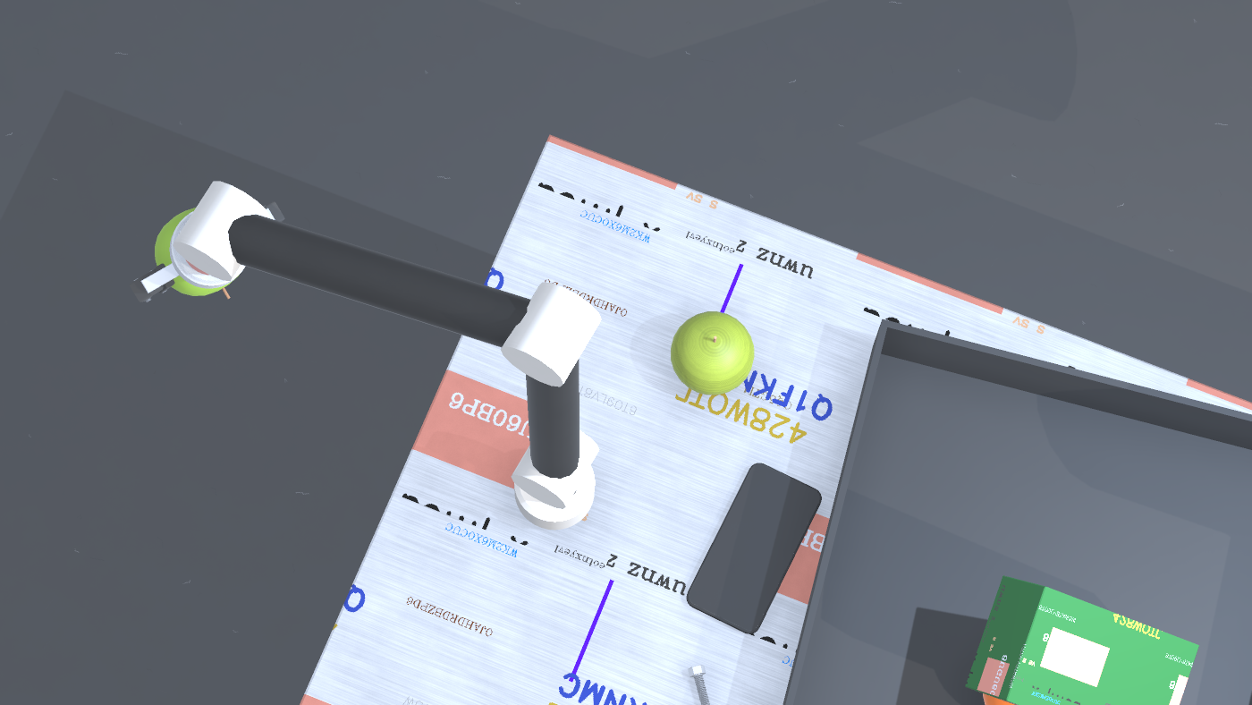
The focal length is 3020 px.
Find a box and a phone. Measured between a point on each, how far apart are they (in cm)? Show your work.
Box: pixel (1074, 653), depth ~ 243.4 cm
Phone: pixel (754, 548), depth ~ 259.3 cm
Difference in the image plane ~ 26.2 cm
Depth difference = 259.3 - 243.4 = 15.9 cm
Distance = sqrt(difference in the image plane**2 + depth difference**2) = sqrt(26.2**2 + 15.9**2) = 30.6 cm
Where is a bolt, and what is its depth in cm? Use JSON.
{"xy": [699, 683], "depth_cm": 255.5}
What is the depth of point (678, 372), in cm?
260.8
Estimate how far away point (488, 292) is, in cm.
221.8
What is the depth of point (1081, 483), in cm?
262.5
